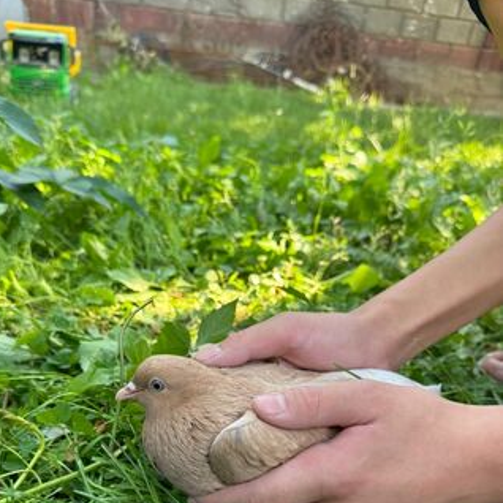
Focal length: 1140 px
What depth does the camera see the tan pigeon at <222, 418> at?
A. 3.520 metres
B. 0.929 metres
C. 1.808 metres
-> B.
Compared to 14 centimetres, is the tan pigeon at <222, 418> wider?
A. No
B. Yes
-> A.
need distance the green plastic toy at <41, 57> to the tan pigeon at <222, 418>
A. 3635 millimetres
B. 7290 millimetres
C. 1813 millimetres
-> C.
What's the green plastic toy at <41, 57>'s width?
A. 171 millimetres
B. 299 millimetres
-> A.
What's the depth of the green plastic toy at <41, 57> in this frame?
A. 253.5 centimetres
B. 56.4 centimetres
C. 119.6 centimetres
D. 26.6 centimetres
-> A.
